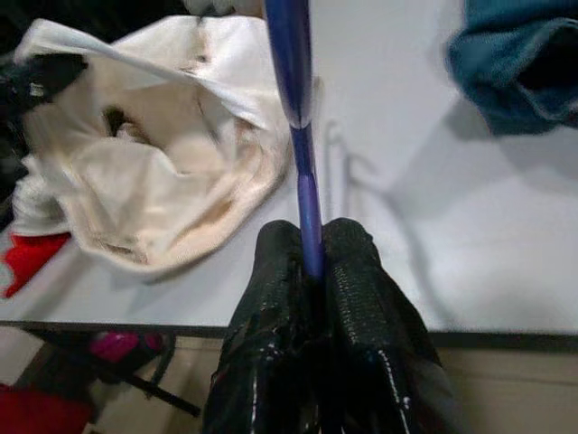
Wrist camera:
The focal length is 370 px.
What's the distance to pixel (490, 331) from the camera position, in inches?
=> 5.6 in
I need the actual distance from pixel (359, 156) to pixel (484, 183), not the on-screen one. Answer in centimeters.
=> 9.1 cm
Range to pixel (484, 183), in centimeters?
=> 18.7 cm
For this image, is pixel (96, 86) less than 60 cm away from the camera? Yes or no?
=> yes
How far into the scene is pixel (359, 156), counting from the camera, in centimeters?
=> 25.9 cm
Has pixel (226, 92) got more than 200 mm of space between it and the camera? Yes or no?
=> yes
